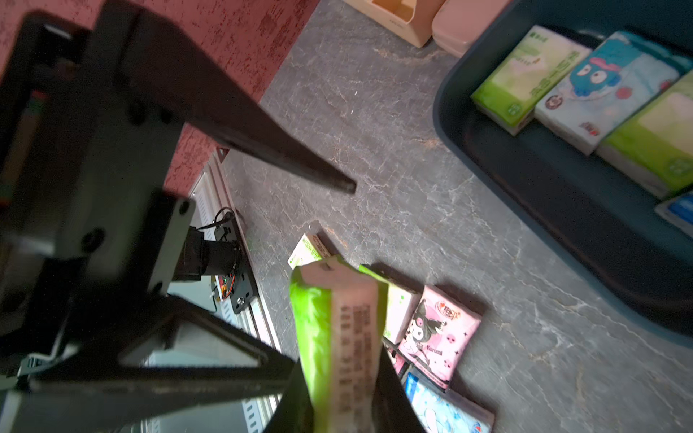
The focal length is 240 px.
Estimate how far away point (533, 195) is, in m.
0.224
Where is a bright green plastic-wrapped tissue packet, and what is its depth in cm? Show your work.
Position in the image: (334, 322)
Opposite edges: (298, 344), (382, 344)
Apparent size = 382 - 298 = 84 px
Physical size ≈ 2.3 cm
Depth = focal length × physical size / apparent size = 240 × 2.3 / 84 = 6.6 cm
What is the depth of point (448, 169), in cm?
27.8
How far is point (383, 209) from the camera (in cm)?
31.9
